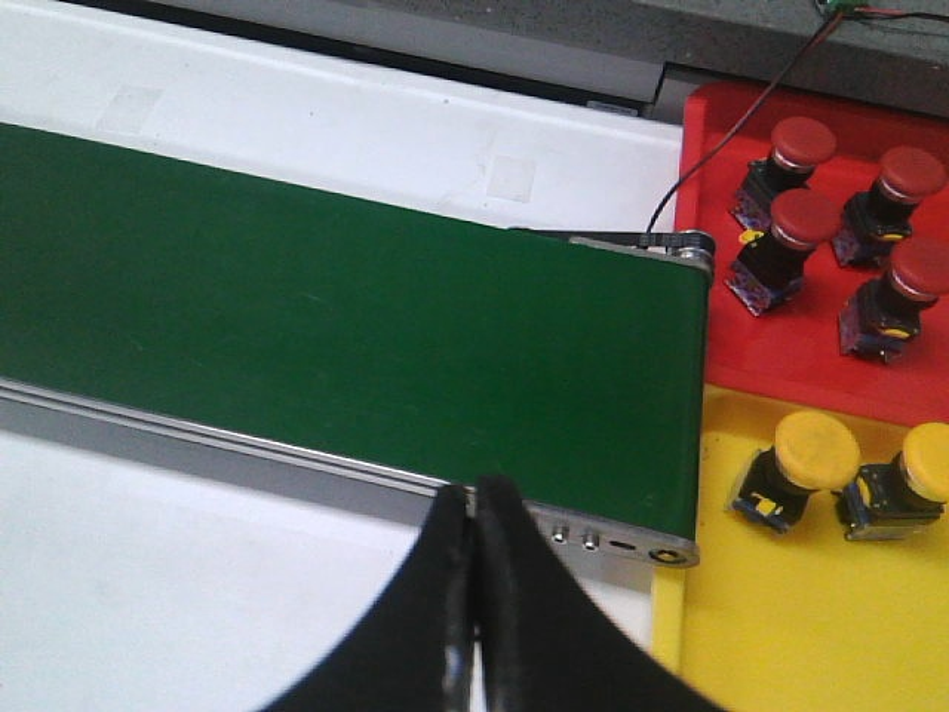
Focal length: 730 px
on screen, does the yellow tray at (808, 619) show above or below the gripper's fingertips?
below

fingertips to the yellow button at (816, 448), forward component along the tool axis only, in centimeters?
about 19.3 cm

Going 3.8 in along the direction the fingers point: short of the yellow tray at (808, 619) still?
yes

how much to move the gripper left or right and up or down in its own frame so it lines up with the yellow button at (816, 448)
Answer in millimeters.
150 mm to the right, 90 mm down

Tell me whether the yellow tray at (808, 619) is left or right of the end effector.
right

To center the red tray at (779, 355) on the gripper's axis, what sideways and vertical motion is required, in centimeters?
18.2 cm to the right, 9.4 cm down

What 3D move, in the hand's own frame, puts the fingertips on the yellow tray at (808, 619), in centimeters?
16.3 cm to the right, 18.5 cm down, 19.5 cm forward

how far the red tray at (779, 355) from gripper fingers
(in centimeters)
about 37.6 cm

